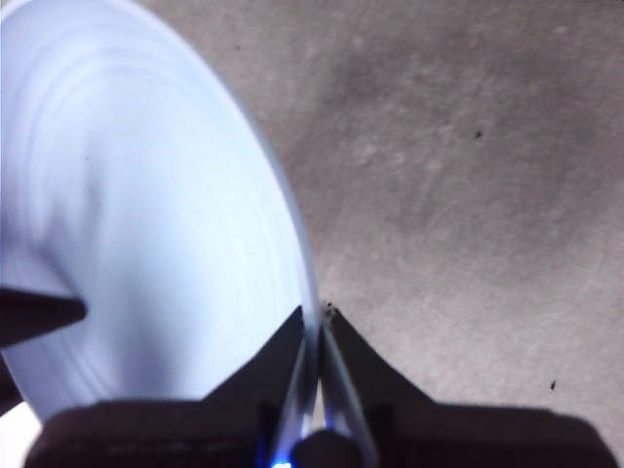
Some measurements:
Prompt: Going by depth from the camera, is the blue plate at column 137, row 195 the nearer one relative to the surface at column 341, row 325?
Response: no

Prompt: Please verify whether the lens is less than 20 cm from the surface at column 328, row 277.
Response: no

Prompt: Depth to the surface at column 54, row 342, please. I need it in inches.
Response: 8.8 in

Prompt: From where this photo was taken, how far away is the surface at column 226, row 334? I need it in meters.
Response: 0.175 m

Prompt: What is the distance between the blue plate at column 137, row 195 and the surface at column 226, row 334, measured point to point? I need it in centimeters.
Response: 7.2 cm

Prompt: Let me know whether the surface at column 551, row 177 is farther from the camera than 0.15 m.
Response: yes

